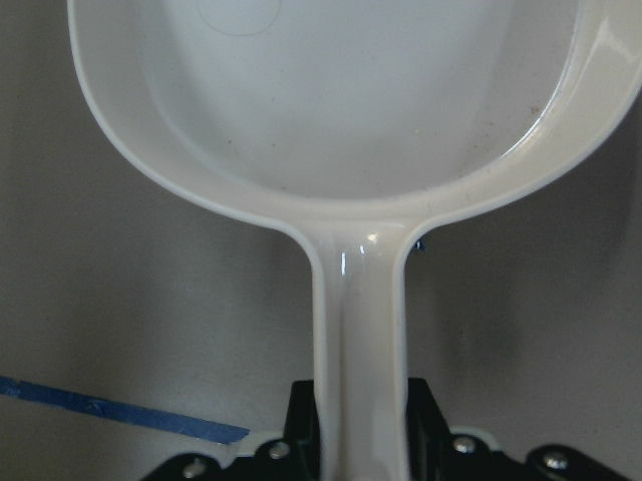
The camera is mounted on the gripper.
1. how far between pixel (469, 467) and pixel (89, 197)
[inches] Spell it out.
Nine inches
2. Please tell me the depth of pixel (45, 170) as seen from the camera. [inches] Spell it out.
Ten inches
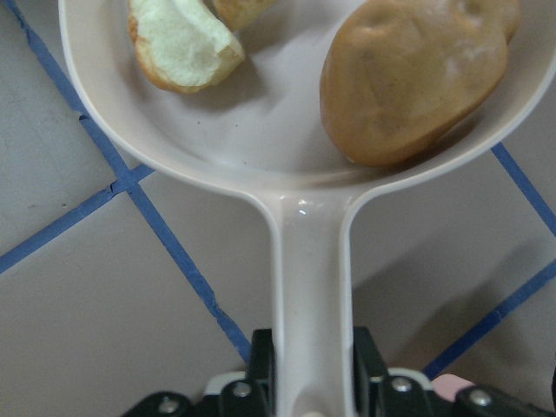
3. how far between pixel (383, 386) and pixel (128, 21)
[inches] Spell it out.
Eight inches
4. Please tell me the depth of pixel (446, 207) as seen from the camera. [inches] Spell it out.
Twelve inches
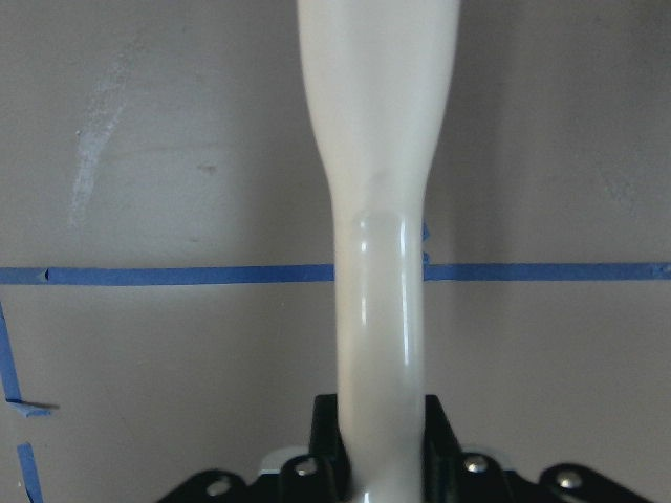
5. how far between pixel (489, 408) and pixel (643, 55)
[inches] Spell it out.
Eight inches
6. Please tell me the depth of pixel (499, 371) as seen from the camera. [inches] Spell it out.
Eleven inches
